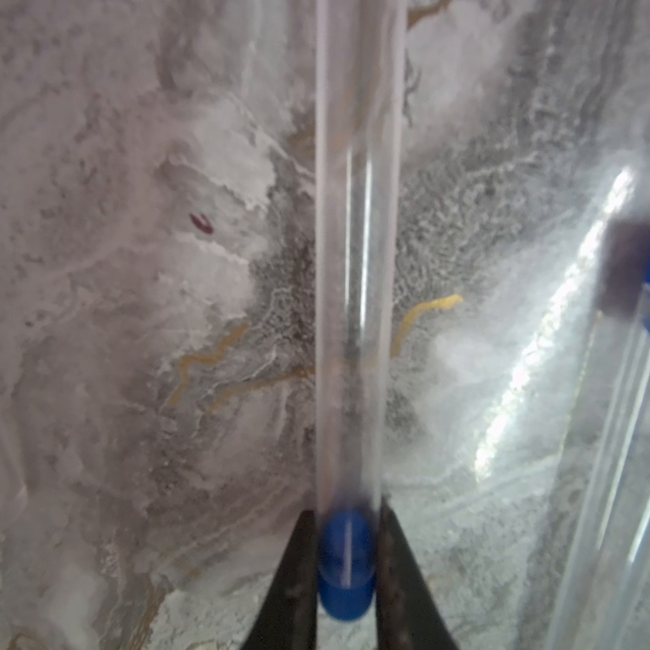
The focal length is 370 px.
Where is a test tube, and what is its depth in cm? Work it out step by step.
Pixel: (357, 310)
Opposite edges: (316, 309), (391, 310)
Apparent size = √((391 − 316)² + (310 − 309)²) = 75 px
Physical size ≈ 1.6 cm
Distance from the camera = focal length × physical size / apparent size = 370 × 1.6 / 75 = 7.9 cm
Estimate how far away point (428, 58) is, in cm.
6.4
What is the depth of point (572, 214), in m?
0.071
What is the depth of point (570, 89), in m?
0.065
